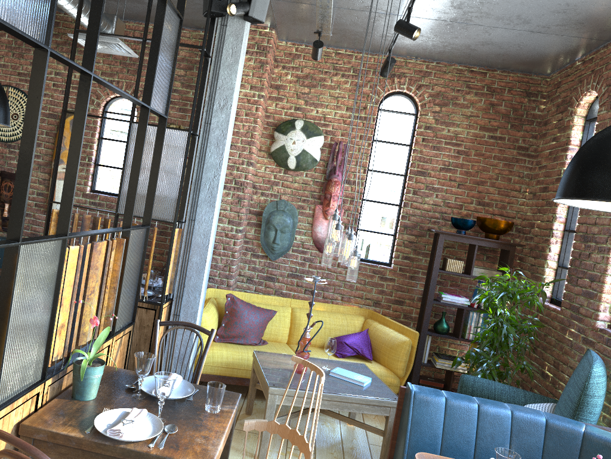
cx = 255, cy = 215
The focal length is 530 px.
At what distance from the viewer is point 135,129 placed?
3.78 metres

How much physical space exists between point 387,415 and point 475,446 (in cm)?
88

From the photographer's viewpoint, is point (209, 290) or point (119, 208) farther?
point (209, 290)

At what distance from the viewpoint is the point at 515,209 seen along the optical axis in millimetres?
5157

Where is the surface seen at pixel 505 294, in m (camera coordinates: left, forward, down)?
(-1.89, 3.97, 0.59)

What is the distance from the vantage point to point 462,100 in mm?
5208

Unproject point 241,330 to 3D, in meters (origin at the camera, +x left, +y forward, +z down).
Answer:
(0.12, 4.64, 1.01)

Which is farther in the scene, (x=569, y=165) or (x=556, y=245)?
(x=556, y=245)

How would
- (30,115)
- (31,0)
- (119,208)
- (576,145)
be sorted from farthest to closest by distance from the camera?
(576,145), (119,208), (30,115), (31,0)

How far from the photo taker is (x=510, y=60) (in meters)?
4.86

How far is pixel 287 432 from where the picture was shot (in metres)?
2.48

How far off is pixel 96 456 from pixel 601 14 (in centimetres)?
408

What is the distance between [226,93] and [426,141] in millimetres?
2332

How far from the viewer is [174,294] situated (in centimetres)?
402

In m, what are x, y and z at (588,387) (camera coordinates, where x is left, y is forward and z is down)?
(-1.86, 2.94, 0.96)

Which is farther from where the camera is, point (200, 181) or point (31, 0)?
point (200, 181)

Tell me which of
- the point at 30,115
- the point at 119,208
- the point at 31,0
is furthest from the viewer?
the point at 119,208

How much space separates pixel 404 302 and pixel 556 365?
60.8 inches

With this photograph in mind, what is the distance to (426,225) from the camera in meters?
5.27

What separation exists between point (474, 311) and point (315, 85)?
2640 mm

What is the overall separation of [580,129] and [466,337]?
208 cm

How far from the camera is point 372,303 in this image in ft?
17.5

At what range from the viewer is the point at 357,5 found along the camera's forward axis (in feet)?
13.6
